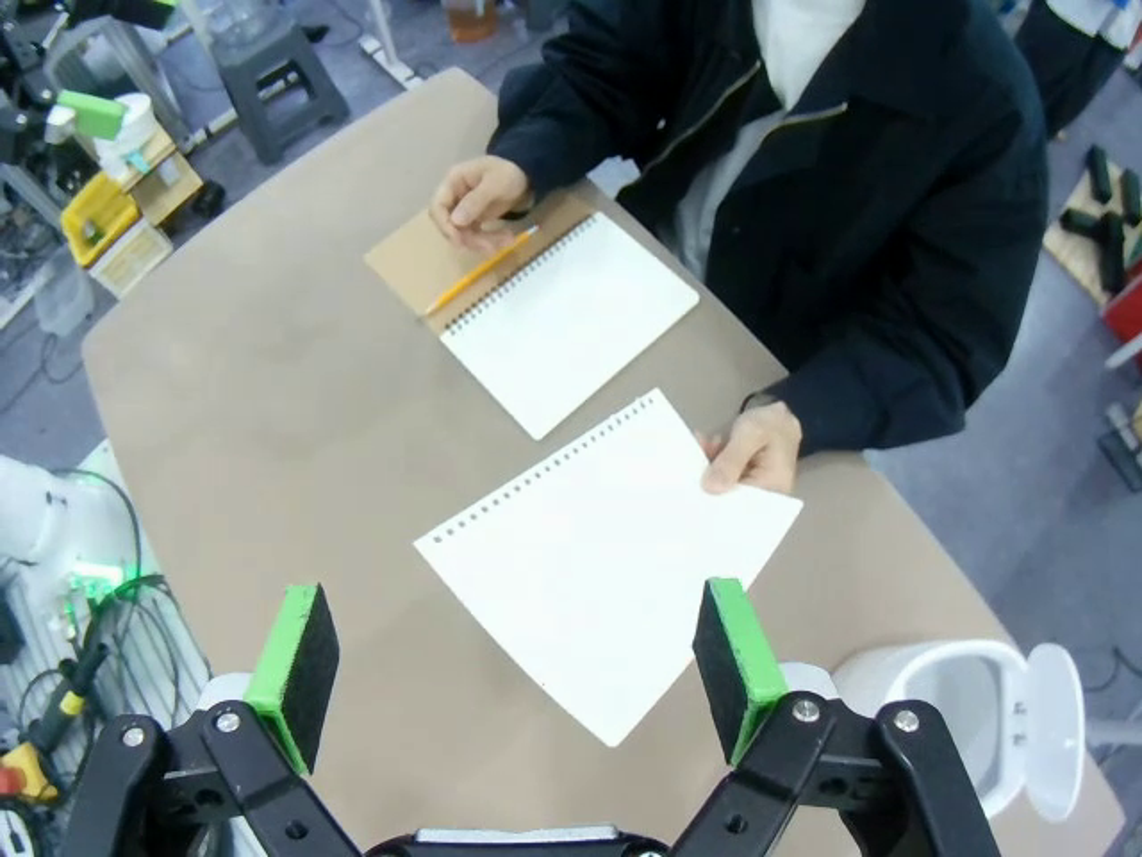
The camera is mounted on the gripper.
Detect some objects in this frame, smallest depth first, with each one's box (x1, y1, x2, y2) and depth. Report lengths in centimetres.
- spiral notebook: [366, 196, 698, 439], 60.2 cm
- white bucket: [93, 93, 159, 182], 140.9 cm
- gray plastic stool: [212, 16, 350, 164], 148.2 cm
- yellow plastic container: [61, 171, 139, 268], 160.9 cm

